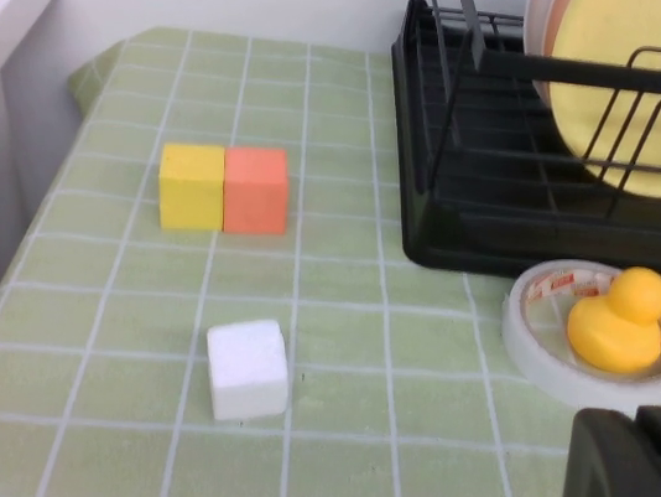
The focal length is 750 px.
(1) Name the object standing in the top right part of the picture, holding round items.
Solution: A black wire dish rack
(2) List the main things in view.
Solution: Three blocks, black rack, plates, tape roll, rubber duck, checked cloth
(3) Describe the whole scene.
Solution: A green cloth with a white grid pattern covers a flat surface, with a few colored blocks resting on it. A black rack holding round plates stands toward the back, and a yellow toy duck sits in a roll of tape nearby. Part of a dark gripper shows at the edge of the picture.
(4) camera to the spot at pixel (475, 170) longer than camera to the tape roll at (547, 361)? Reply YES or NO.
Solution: YES.
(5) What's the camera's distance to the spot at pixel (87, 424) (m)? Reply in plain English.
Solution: In this image, the depth of the spot at pixel (87, 424) is roughly 0.344m.
